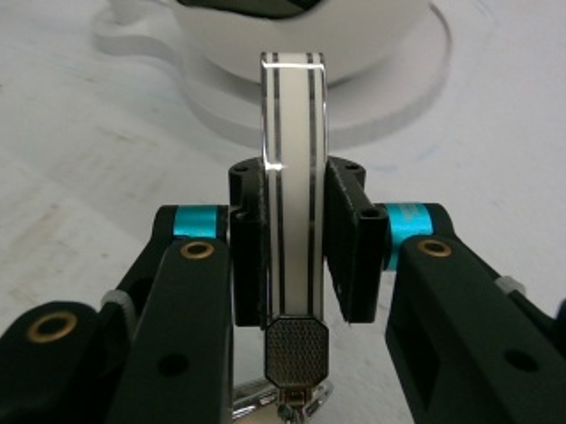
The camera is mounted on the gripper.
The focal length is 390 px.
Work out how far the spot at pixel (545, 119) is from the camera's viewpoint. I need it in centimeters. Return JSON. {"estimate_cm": 20.3}
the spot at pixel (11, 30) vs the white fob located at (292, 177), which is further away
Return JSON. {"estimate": "spot at pixel (11, 30)"}
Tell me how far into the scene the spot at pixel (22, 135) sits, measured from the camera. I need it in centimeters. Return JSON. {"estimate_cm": 23.5}
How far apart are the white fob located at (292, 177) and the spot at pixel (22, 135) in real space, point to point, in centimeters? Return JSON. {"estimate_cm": 22.1}
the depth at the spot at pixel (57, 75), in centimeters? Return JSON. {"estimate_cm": 27.1}
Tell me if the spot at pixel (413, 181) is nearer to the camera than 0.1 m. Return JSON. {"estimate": false}
